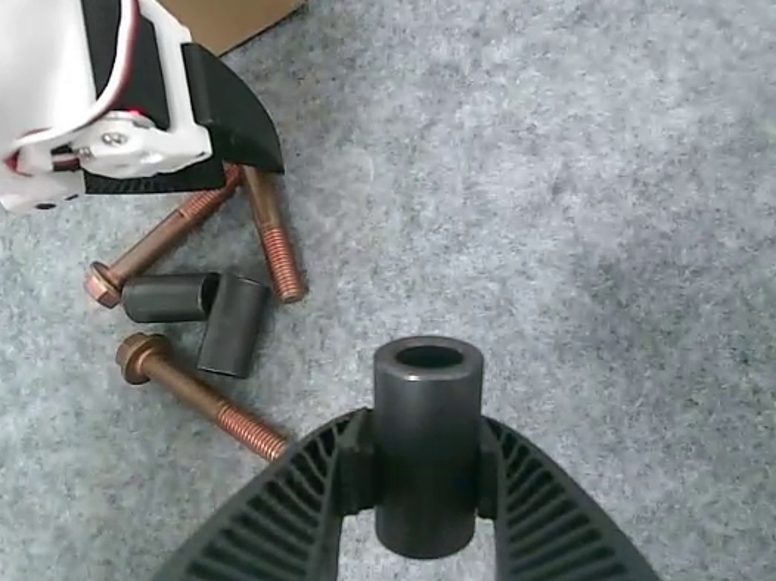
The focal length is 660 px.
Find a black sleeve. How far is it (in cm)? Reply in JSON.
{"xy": [430, 412], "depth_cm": 11.0}
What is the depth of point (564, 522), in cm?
9.7
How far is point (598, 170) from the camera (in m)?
0.228
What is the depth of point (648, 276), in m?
0.215
